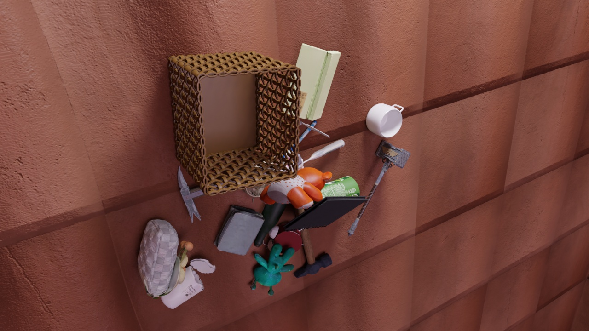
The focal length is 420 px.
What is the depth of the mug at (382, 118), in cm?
126.7
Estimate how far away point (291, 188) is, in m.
1.058
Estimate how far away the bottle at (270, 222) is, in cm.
119.9
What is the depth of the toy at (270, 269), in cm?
124.5
